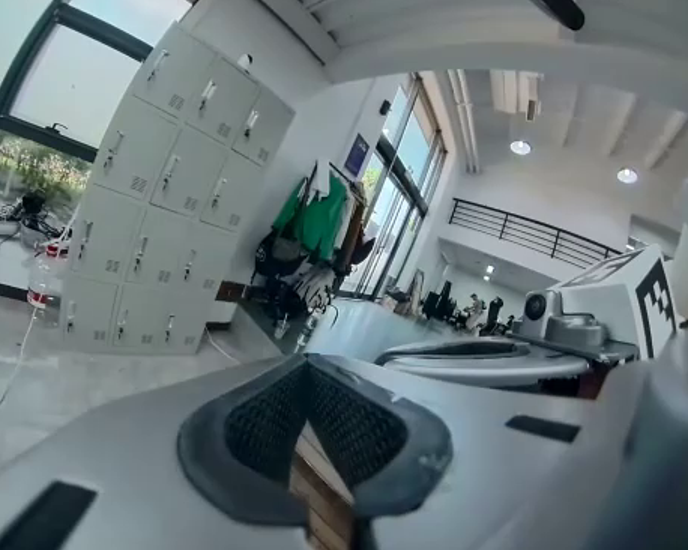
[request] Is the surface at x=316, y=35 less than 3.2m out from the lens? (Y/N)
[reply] Y.
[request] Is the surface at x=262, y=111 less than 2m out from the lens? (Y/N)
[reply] Y.
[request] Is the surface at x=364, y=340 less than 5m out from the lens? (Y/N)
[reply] Y.
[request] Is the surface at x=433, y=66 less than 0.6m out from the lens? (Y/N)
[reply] N.
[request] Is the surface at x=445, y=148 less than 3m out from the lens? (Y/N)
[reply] N.
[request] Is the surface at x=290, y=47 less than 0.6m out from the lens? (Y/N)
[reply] N.
